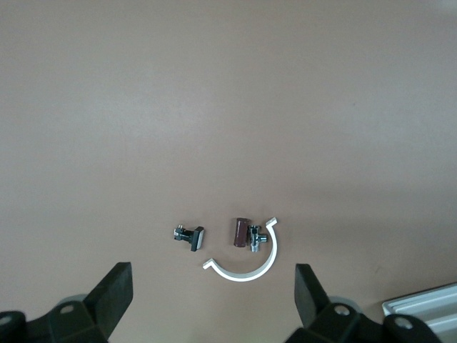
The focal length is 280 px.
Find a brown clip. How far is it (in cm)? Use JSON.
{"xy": [239, 231], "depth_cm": 62.1}
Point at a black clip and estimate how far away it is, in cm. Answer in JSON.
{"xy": [191, 238], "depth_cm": 62.3}
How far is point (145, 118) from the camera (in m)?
0.616
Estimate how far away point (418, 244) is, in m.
0.630
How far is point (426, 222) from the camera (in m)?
0.624
